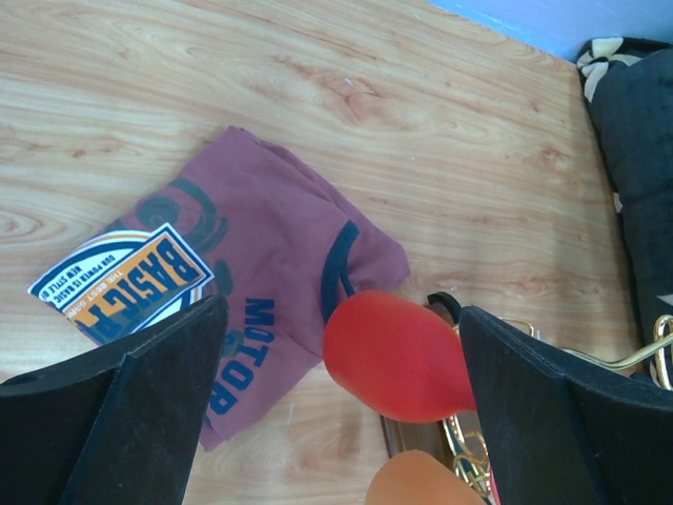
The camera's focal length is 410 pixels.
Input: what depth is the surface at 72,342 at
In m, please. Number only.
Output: 0.340
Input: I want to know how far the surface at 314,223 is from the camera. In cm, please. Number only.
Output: 39.4
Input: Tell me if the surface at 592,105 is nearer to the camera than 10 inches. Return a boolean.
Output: false
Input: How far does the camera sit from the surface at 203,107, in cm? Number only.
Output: 39.3
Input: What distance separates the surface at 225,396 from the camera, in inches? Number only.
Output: 13.7
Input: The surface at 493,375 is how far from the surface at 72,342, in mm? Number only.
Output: 354
